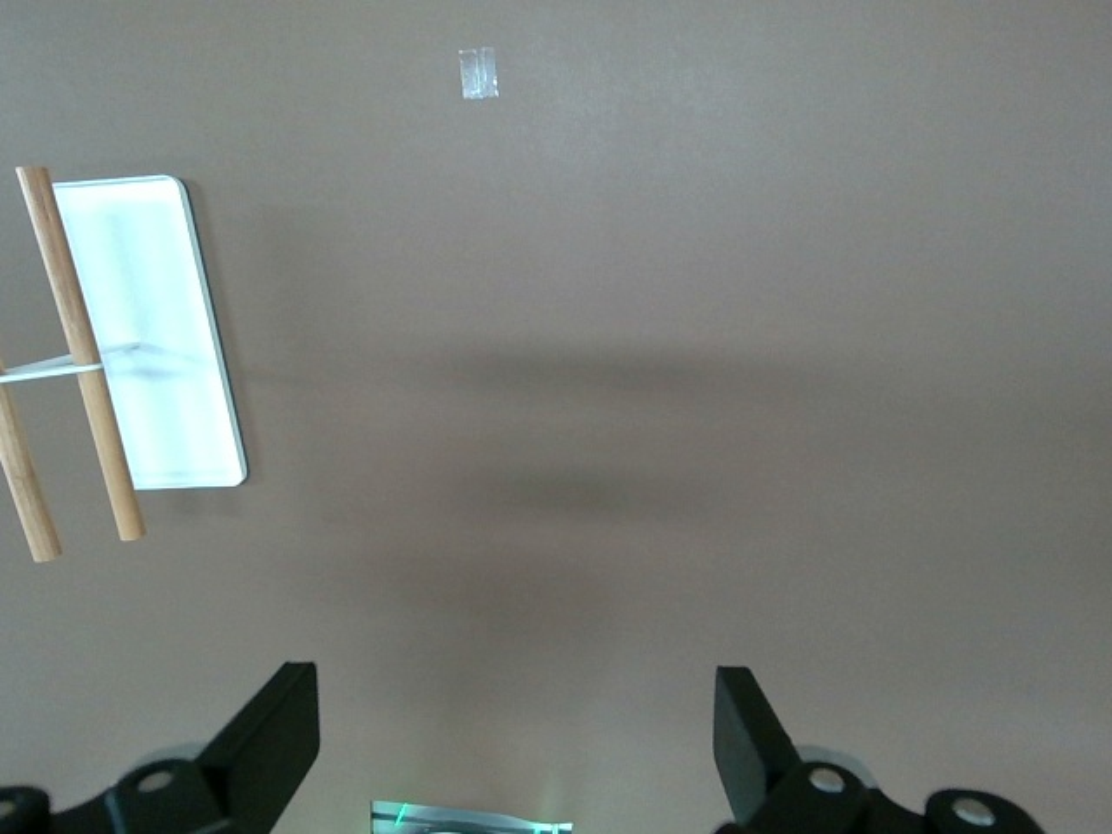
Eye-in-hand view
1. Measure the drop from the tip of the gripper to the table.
The tool tip's height over the table is 35.7 centimetres.
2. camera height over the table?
The camera is 49.4 centimetres above the table.
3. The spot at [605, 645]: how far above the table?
The spot at [605, 645] is 0.0 centimetres above the table.
